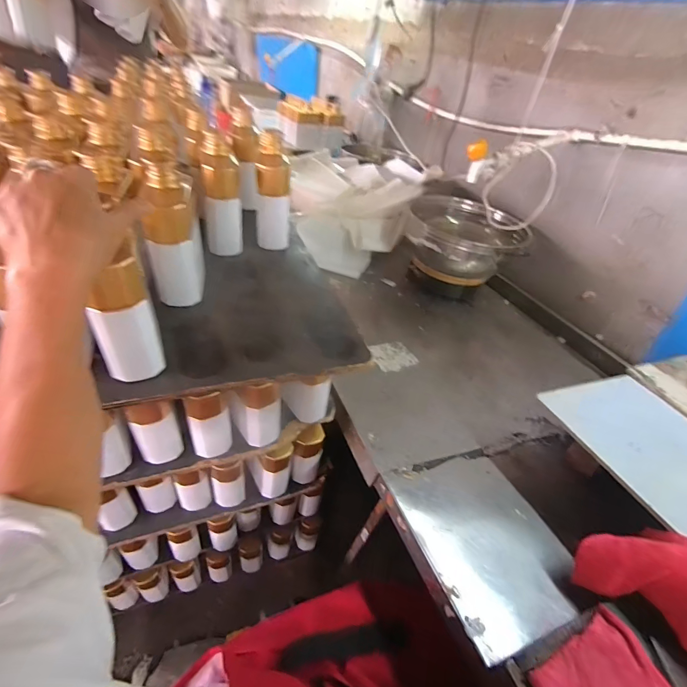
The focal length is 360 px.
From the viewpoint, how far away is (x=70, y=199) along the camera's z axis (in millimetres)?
254

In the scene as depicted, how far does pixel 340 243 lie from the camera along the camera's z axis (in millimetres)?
998

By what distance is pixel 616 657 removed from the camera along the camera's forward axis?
386 mm

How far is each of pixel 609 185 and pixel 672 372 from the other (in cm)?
44.4

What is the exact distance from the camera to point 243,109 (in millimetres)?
2001

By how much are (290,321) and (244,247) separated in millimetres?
198

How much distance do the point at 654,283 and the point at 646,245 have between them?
85mm

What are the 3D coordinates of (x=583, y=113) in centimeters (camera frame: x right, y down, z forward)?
(54.8, -52.7, 91.3)

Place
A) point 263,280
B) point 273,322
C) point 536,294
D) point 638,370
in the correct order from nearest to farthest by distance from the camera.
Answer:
1. point 273,322
2. point 263,280
3. point 638,370
4. point 536,294

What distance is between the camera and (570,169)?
0.945m

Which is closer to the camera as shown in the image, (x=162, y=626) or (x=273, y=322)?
(x=273, y=322)

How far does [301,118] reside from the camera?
151.8 cm

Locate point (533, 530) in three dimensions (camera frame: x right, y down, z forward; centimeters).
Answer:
(27.5, 27.6, 53.9)

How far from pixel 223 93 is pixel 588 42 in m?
1.995

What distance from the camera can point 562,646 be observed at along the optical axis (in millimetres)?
384

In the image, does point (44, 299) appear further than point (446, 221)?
No

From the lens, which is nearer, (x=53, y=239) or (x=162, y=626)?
(x=53, y=239)

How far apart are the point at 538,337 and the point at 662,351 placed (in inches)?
9.96

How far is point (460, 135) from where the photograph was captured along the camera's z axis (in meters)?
1.155

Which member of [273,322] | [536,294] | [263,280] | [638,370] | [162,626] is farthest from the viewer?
[536,294]

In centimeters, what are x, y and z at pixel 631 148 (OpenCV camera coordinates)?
(60.5, -40.9, 84.4)

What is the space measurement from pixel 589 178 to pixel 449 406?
655 millimetres

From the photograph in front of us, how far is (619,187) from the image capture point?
0.877 metres
